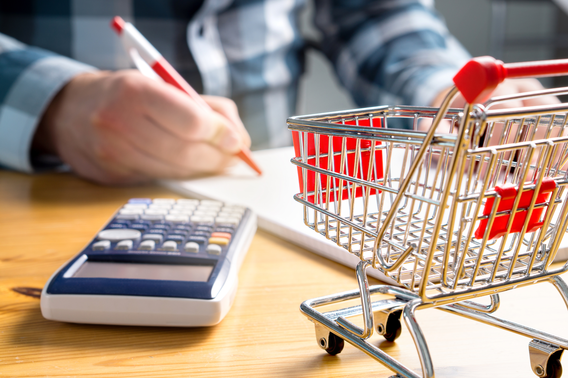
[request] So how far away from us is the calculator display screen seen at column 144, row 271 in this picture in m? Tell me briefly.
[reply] 0.282 meters from the camera.
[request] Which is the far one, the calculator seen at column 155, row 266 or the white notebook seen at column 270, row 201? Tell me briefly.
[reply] Probably the white notebook.
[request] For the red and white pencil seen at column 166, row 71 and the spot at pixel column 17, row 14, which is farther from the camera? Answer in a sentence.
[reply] That would be the spot at pixel column 17, row 14.
